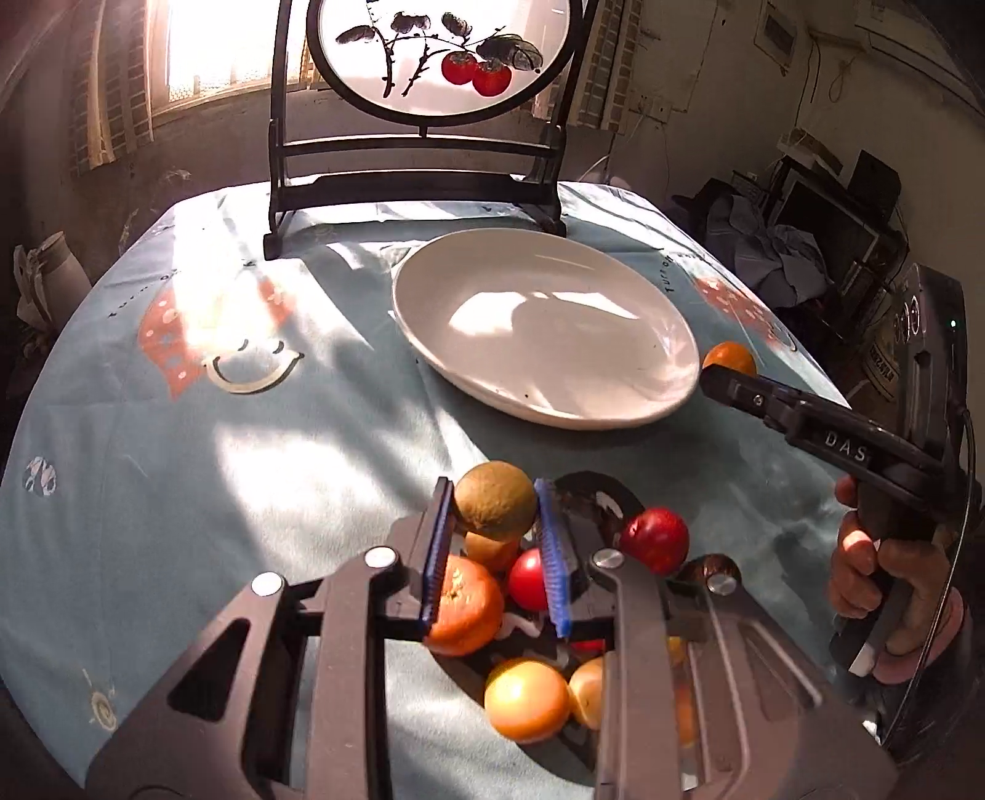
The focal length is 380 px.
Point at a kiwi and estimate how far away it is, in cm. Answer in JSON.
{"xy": [494, 495], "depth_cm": 10.3}
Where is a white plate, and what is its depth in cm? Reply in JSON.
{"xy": [545, 328], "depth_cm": 31.0}
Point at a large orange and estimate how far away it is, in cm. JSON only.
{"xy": [470, 612], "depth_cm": 13.2}
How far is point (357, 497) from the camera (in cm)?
19.0
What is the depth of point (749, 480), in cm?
23.9
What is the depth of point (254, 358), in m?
0.238
